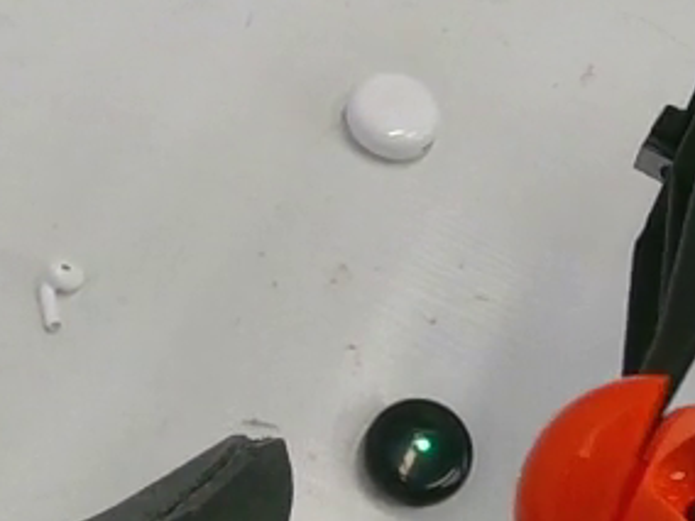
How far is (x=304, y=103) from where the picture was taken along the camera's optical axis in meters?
0.521

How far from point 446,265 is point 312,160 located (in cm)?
8.7

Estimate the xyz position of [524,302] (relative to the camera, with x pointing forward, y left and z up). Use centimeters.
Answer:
(48.4, -9.1, -2.1)

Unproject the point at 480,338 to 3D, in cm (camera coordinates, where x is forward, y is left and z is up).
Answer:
(47.0, -6.6, -3.9)

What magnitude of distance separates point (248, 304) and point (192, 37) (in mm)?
157

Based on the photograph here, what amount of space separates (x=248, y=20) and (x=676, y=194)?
14.67 inches

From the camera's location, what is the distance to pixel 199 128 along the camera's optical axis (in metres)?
0.503

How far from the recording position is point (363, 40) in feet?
1.804

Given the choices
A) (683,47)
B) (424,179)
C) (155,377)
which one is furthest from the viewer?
(683,47)

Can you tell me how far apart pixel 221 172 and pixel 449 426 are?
0.172 metres

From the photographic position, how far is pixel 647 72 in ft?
1.896

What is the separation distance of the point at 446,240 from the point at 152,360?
0.513ft

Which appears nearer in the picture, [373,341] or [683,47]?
[373,341]

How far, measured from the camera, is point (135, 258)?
462 millimetres

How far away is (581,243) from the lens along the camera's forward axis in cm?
50.7

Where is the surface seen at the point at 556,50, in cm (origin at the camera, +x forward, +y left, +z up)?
(57.3, -12.6, 12.6)

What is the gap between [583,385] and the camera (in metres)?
0.466

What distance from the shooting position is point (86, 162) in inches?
19.00

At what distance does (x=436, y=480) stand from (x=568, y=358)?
4.14 inches

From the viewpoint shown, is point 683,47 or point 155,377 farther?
point 683,47

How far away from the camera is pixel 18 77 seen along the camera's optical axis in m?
0.500

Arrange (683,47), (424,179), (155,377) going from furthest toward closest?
(683,47) → (424,179) → (155,377)
